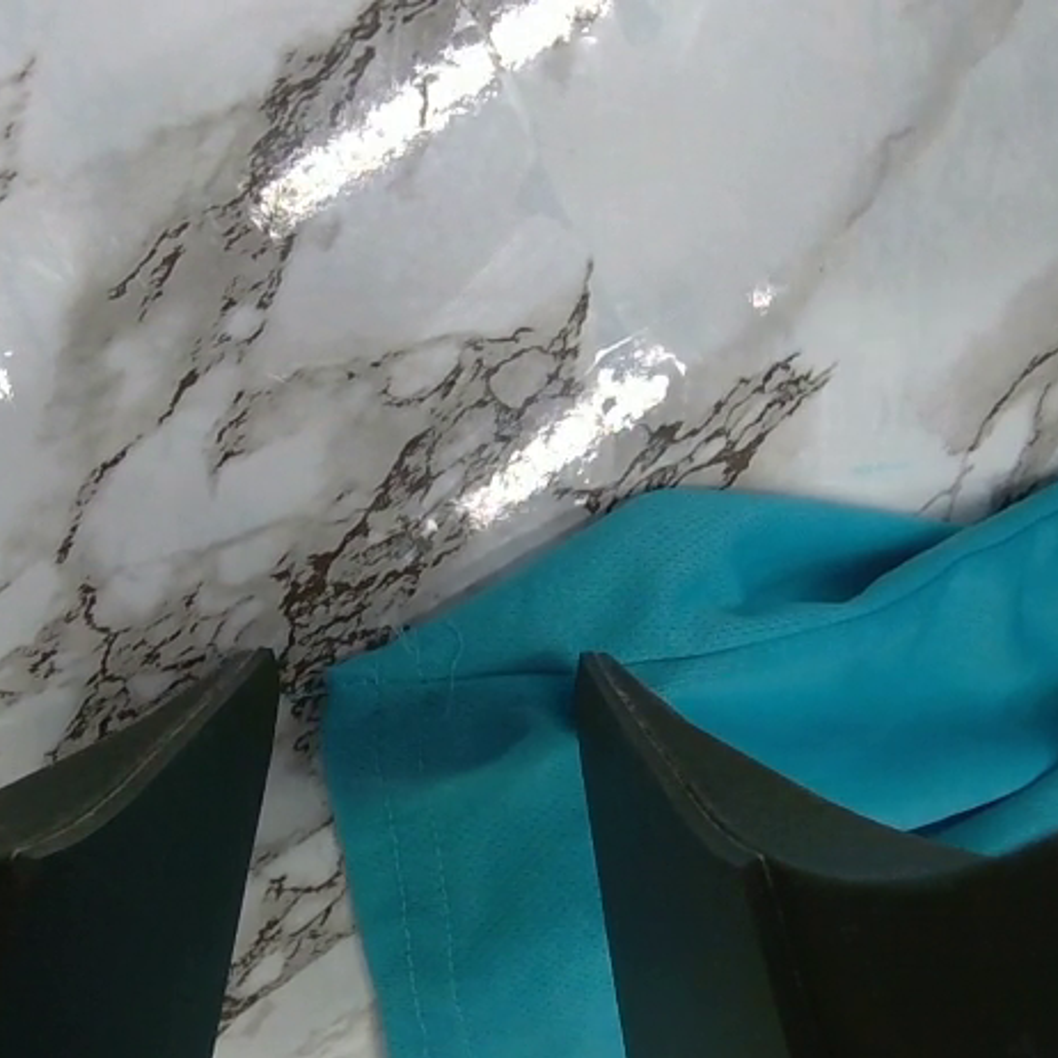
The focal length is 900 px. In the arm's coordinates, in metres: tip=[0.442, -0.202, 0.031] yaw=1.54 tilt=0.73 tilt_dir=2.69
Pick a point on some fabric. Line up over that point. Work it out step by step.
Fabric: at (976, 685)
Where the gripper would land: (403, 652)
Offset right in the picture ≈ 0.135 m
Offset up in the picture ≈ -0.022 m
Picture right, in the arm's axes = (cos(yaw), sin(yaw)) = (cos(1.54), sin(1.54)) = (0.031, 1.000)
Picture up, in the arm's axes = (-sin(yaw), cos(yaw)) = (-1.000, 0.031)
Move = offset right × picture right + offset up × picture up = 0.135 × (0.031, 1.000) + (-0.022) × (-1.000, 0.031) = (0.026, 0.134) m
New position = tip + move = (0.442, -0.202) + (0.026, 0.134) = (0.468, -0.068) m
Length of the move = √(0.026² + 0.134²) = 0.136 m
Lined up already (within 0.02 m)? 0.136 ≥ 0.02, so no
